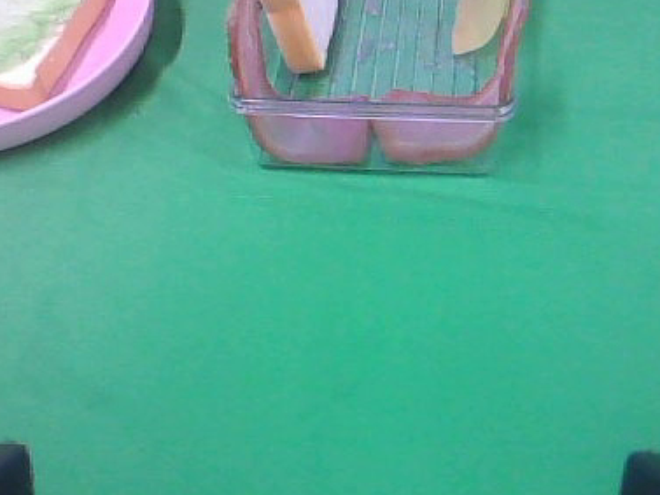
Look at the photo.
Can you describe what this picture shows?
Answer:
A green surface with part of a pink plate holding what looks like a slice of bread at the top left, a clear container with pinkish slices and other food-like pieces at the top, and dark gripper tips in the bottom corners.
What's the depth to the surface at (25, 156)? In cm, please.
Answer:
About 46 cm
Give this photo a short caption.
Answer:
Sandwich items on a green surface
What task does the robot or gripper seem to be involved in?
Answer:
Possibly assembling a sandwich
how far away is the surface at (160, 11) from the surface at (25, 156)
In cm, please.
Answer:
About 13 cm
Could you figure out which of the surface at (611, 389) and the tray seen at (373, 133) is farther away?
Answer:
The tray seen at (373, 133)
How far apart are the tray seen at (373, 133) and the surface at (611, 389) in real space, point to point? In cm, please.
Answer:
About 16 cm
